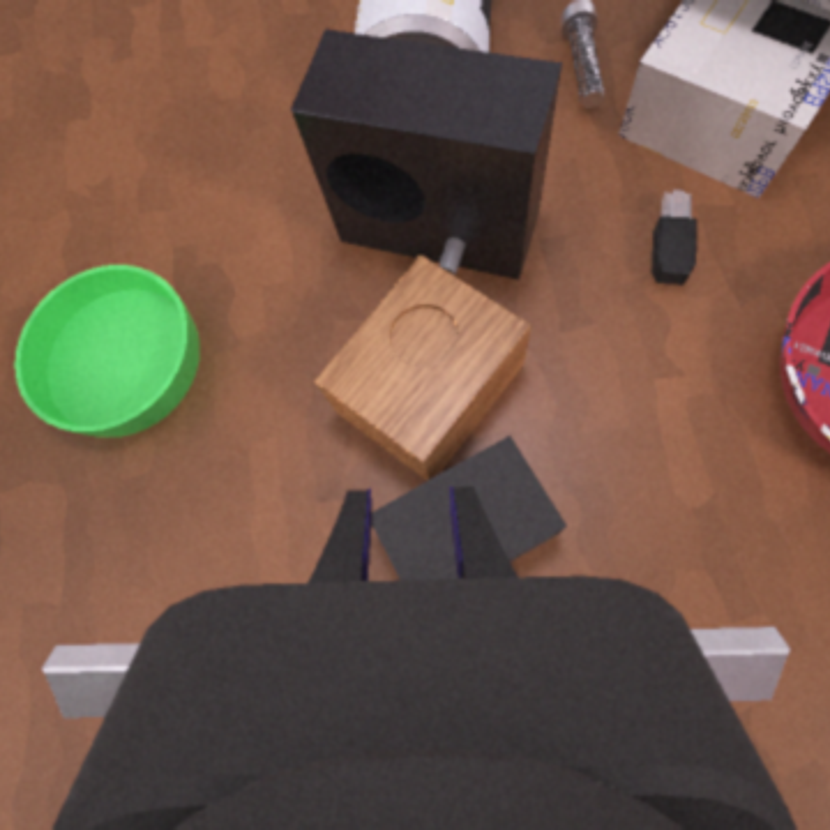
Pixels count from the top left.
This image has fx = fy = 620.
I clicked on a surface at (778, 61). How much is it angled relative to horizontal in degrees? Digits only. 0
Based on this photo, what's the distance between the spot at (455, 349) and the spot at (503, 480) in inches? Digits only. 2.2
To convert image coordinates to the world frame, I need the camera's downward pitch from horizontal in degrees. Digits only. 72
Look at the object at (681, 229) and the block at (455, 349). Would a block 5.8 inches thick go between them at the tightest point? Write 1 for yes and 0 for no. 0
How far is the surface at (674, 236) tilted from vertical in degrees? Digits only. 89
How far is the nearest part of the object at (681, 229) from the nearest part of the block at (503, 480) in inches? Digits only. 4.2
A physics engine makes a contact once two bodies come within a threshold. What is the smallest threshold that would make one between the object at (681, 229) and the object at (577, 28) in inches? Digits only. 2.5
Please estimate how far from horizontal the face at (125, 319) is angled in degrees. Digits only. 0
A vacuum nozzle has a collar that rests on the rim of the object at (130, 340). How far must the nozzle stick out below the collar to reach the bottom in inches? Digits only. 0.7
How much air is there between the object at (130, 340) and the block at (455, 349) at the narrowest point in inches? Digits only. 2.8
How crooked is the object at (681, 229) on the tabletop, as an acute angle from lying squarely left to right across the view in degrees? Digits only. 81
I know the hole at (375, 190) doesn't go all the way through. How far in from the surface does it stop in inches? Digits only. 1.1
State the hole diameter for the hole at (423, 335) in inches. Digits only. 1.1
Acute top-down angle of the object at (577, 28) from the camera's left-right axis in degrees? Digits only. 87
